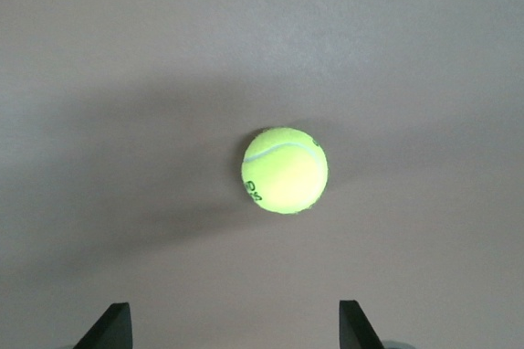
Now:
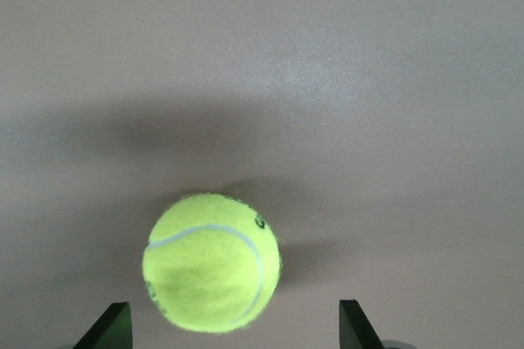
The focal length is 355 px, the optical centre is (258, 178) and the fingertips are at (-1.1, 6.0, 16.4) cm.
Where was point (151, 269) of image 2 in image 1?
[252, 172]
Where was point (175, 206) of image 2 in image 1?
[262, 135]
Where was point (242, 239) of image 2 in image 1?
[307, 151]
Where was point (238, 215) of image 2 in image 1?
[303, 138]
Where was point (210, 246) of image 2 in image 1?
[289, 155]
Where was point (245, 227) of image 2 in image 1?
[307, 145]
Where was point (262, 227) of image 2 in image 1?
[317, 145]
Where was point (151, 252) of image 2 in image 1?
[250, 162]
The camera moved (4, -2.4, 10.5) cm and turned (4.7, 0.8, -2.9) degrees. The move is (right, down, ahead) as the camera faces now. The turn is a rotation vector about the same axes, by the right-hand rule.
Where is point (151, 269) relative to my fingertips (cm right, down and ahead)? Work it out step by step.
In image 1: (252, 172)
Lens distortion: small
Without the rotation = (252, 172) rotated by (-4.7, -0.8, 2.9) degrees = (247, 201)
Shift in x = 247 - 151 = 96 px
Pixels from centre = 247 - 258 = -11 px
Depth = (focal length · move right - pixels from centre · move ahead) / shift = (355 · 4 - (-11) · 10.5) / 96 = (1420 - (-115.5)) / 96 = 1535.5 / 96 = 16.0 cm
Right of the camera = (x - centre x) · depth / focal length = (151 - 258) · 16.0 / 355 = -4.8 cm
Down from the camera = (y - centre y) · depth / focal length = (269 - 178) · 16.0 / 355 = 4.1 cm
Offset = (right, down, depth) - fingertips = (-4.8, 4.1, 16.0) - (-1.1, 6.0, 16.4) = (-3.7, -1.9, -0.4) cm
If I closed now, would that point be between the fingertips? no
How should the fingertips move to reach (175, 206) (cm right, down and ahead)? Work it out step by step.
In image 1: (262, 135)
Lens distortion: small
Without the rotation = (262, 135) rotated by (-4.7, -0.8, 2.9) degrees = (258, 164)
Shift in x = 258 - 175 = 83 px
Pixels from centre = 258 - 258 = 0 px
Depth = (focal length · move right - pixels from centre · move ahead) / shift = (355 · 4 - 0 · 10.5) / 83 = (1420 - 0) / 83 = 1420 / 83 = 17.1 cm
Right of the camera = (x - centre x) · depth / focal length = (175 - 258) · 17.1 / 355 = -4.0 cm
Down from the camera = (y - centre y) · depth / focal length = (206 - 178) · 17.1 / 355 = 1.3 cm
Offset = (right, down, depth) - fingertips = (-4.0, 1.3, 17.1) - (-1.1, 6.0, 16.4) = (-2.9, -4.7, 0.7) cm
If I closed now, would that point be between the fingertips? no
